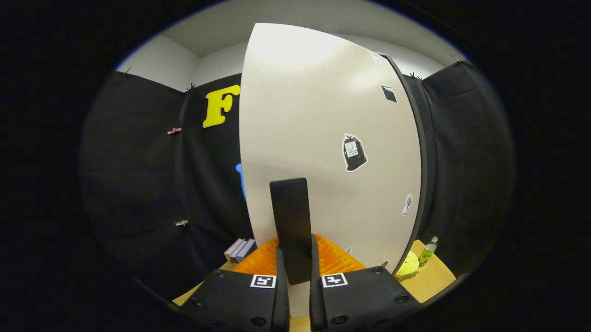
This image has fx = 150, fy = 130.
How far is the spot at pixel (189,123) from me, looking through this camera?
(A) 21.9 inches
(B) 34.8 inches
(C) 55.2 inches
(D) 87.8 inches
(B) 34.8 inches
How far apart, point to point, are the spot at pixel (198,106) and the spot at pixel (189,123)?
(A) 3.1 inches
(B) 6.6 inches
(B) 6.6 inches
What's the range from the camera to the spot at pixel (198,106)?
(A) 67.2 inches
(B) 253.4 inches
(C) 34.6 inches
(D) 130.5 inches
(C) 34.6 inches
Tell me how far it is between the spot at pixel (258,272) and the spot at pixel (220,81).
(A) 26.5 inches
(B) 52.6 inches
(B) 52.6 inches
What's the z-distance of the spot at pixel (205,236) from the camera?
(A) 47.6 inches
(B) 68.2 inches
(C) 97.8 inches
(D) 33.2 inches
(D) 33.2 inches
